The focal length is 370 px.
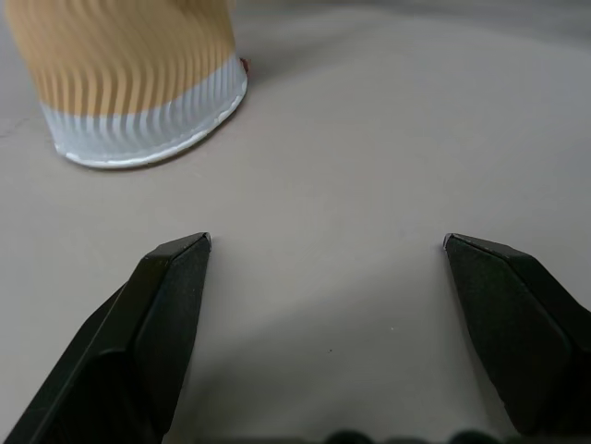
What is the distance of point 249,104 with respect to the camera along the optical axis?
0.511 feet

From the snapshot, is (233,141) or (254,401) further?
(233,141)

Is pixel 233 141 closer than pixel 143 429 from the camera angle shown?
No

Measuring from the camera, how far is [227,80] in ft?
0.467

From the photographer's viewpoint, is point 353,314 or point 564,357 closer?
point 564,357

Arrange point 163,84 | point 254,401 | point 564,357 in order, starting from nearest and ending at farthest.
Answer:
point 564,357 < point 254,401 < point 163,84

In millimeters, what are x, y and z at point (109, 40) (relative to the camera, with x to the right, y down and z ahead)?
(-57, -56, 109)

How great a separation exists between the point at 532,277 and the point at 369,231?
5.0 cm

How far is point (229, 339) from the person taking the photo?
0.293 ft

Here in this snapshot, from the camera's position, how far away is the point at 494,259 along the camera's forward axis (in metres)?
0.076

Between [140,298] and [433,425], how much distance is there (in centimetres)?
6.6

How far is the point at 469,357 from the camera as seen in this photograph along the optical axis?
0.281ft

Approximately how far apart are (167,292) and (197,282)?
2.1 cm

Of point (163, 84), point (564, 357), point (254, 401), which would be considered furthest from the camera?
point (163, 84)

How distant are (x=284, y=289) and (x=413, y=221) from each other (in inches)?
1.80

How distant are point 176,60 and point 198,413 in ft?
0.354

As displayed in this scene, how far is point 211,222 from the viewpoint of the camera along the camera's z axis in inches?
4.56

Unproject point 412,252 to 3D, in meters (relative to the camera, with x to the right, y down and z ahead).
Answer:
(0.033, 0.008, 0.104)

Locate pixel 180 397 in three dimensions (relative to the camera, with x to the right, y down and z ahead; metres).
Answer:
(-0.026, 0.039, 0.082)

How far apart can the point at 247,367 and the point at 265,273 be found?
0.028 metres

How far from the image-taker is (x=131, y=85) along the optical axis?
0.119 m

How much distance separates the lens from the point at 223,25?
0.439ft

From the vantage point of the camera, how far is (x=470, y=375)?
0.083 meters
